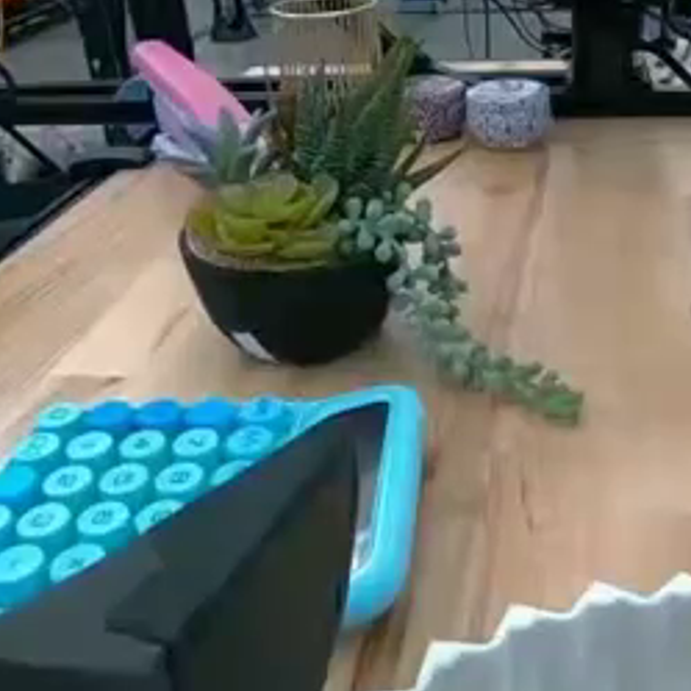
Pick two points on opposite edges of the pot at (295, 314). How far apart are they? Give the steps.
Physical size ≈ 8.1 cm
Edge pixels: (198, 291), (381, 322)
Size in the image = √((381 - 198)² + (322 - 291)²) = 186 px
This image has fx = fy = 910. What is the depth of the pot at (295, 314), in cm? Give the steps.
Depth = focal length × physical size / size in the image = 910 × 8.1 / 186 = 39.6 cm
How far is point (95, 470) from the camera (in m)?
0.309
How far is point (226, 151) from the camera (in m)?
0.408
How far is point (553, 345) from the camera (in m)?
0.417
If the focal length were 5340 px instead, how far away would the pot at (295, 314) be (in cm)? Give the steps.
Depth = focal length × physical size / size in the image = 5340 × 8.1 / 186 = 232.5 cm
